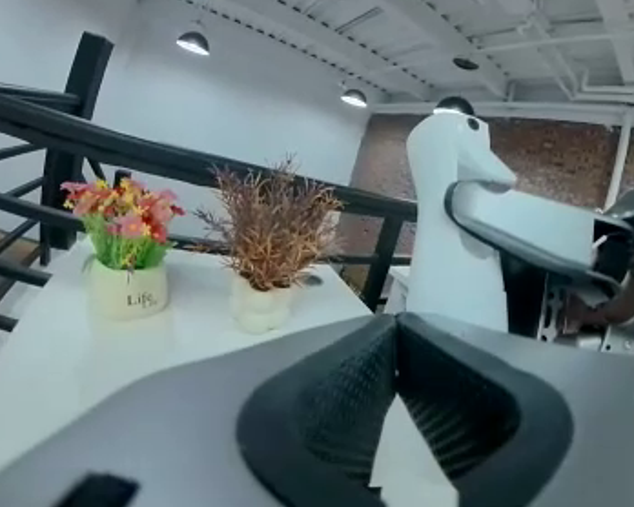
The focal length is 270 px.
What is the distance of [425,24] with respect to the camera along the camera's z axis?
2.76 m

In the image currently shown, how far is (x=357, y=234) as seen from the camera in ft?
27.82

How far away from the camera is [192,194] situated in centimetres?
591.5

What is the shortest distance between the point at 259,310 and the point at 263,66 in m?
7.50

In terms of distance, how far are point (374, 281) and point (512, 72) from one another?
5352 mm

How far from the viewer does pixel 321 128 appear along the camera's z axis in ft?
24.65

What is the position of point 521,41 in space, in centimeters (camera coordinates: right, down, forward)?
(293.6, -309.5, 249.2)

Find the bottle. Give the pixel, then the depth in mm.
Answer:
(452, 230), 159 mm

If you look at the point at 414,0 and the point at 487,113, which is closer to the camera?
the point at 414,0

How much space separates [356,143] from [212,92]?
4.40 meters

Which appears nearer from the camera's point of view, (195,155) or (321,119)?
(195,155)

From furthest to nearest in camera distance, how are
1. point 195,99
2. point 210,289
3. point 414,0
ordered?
1. point 195,99
2. point 414,0
3. point 210,289

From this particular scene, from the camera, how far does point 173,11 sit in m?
4.88

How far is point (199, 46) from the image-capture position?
4276 millimetres

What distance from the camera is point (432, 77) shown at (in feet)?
17.34

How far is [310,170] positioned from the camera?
26.293 feet

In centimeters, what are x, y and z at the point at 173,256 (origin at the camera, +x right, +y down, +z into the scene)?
(-43.5, 2.2, 86.2)

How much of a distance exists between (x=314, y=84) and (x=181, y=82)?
11.367 feet
